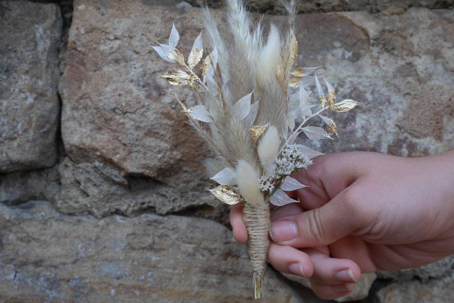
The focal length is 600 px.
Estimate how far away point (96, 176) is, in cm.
47.2
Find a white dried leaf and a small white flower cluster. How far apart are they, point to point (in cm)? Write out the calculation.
White dried leaf: at (196, 52), depth ~ 40.3 cm
Small white flower cluster: at (285, 167), depth ~ 39.9 cm
Gap in the image plane ~ 9.8 cm
Depth gap = 40.3 - 39.9 = 0.4 cm
Total distance = sqrt(gap in the image plane**2 + depth gap**2) = sqrt(9.8**2 + 0.4**2) = 9.8 cm
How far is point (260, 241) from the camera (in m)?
0.41
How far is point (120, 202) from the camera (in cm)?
47.7
